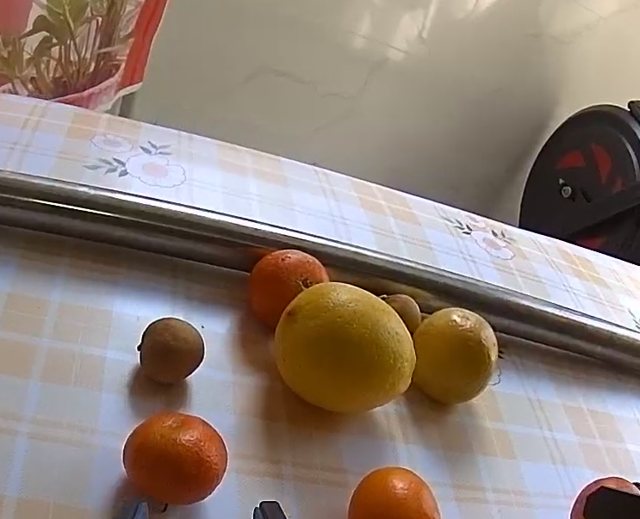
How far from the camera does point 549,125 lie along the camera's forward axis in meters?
1.597

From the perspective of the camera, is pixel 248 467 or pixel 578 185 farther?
pixel 578 185

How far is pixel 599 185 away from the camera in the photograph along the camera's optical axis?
129.1 cm

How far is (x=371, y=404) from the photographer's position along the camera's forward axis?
0.890 ft

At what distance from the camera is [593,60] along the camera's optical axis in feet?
4.933

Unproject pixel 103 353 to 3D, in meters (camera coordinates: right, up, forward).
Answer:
(-0.091, -0.039, 0.258)

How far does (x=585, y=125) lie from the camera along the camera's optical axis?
1384mm

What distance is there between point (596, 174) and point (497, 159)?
358 millimetres

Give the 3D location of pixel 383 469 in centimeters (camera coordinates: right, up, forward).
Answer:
(2.6, -7.8, 23.4)

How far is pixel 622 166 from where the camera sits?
4.064 feet

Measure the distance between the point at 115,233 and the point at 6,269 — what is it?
0.057 m

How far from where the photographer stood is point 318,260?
0.338 meters

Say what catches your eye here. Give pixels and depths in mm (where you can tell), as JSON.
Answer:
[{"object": "mandarin", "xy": [287, 285]}, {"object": "kiwi", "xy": [172, 349], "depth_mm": 251}, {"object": "smaller lemon", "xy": [455, 354], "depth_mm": 307}, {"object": "exercise bike", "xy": [623, 186], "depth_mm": 1234}, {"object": "big lemon", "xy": [344, 347], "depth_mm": 259}, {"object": "long steel rod", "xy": [37, 203], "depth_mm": 291}]

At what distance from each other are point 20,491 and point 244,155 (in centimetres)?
31.4

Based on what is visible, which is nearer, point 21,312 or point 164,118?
point 21,312

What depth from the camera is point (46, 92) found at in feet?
2.995

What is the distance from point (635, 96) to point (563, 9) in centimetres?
33.2
